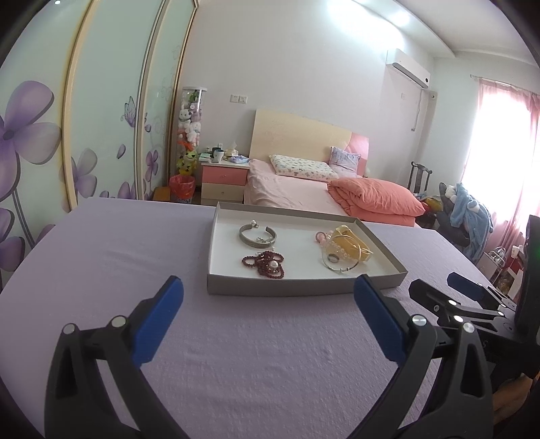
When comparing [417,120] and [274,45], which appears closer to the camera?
[274,45]

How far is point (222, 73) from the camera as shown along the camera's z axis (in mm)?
1723

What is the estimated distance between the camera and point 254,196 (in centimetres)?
158.8

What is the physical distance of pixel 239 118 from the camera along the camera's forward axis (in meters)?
2.004

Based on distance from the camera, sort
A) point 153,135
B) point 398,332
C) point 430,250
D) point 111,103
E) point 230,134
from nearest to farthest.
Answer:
1. point 398,332
2. point 430,250
3. point 111,103
4. point 153,135
5. point 230,134

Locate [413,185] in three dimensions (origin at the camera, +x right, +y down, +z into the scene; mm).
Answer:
(2040, -495, 2376)

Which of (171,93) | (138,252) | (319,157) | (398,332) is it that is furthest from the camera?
(319,157)

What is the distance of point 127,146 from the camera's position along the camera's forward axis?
1.024 metres

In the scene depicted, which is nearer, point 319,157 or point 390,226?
point 390,226

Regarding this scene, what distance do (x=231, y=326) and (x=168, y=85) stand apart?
80.62 inches

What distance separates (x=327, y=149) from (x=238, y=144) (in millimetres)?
1022

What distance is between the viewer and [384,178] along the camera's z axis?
2.705 metres

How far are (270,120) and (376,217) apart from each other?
57.10 inches

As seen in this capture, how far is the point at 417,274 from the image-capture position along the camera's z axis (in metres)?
0.355

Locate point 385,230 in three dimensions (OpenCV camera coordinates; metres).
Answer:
(0.337, 0.028, 0.531)

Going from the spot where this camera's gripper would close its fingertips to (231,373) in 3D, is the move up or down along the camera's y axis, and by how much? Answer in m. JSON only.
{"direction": "down", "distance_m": 0.111}

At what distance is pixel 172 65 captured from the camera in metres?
1.362

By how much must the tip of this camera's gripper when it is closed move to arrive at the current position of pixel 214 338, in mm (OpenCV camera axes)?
(-57, 90, 57)

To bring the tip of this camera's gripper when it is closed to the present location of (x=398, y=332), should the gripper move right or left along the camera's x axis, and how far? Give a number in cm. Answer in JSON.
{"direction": "right", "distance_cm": 5.1}

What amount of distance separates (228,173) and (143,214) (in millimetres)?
1616

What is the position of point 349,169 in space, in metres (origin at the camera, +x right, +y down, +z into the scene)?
(0.952, -0.600, 2.281)

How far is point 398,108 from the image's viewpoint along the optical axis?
221.9 cm

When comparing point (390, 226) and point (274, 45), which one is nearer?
point (390, 226)

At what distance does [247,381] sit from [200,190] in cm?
214.2

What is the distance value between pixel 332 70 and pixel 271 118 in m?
0.986

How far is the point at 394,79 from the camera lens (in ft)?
6.536

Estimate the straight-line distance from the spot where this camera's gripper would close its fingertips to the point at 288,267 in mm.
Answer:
192
